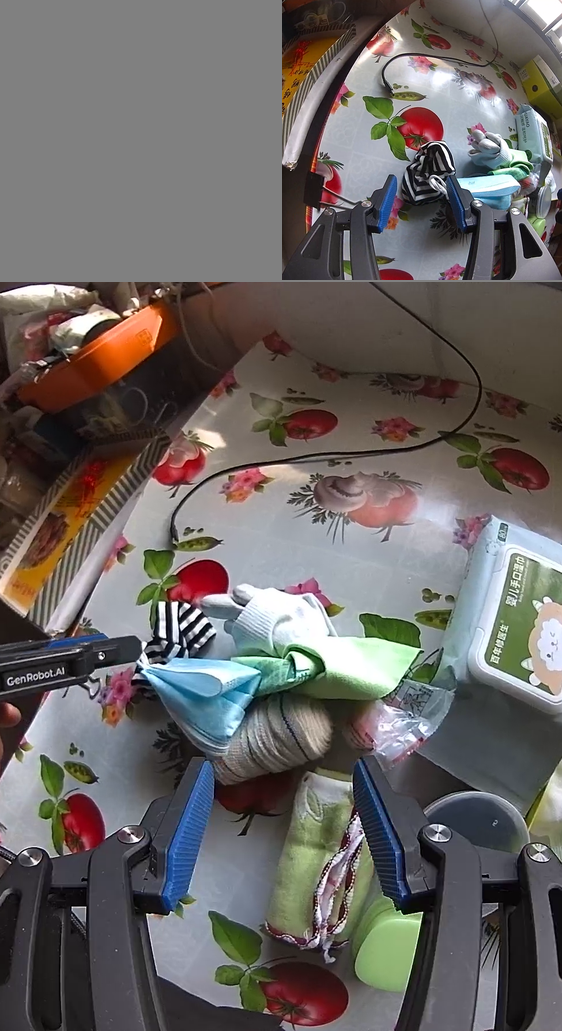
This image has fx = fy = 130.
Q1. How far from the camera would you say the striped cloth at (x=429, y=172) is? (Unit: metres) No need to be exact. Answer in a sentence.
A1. I'd estimate 0.15 metres.

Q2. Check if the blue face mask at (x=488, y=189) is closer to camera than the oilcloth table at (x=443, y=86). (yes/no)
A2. yes

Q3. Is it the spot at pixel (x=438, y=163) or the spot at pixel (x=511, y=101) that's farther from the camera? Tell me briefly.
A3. The spot at pixel (x=511, y=101), by depth.

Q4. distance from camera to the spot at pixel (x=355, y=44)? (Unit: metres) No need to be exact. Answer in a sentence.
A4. I'd estimate 0.22 metres.

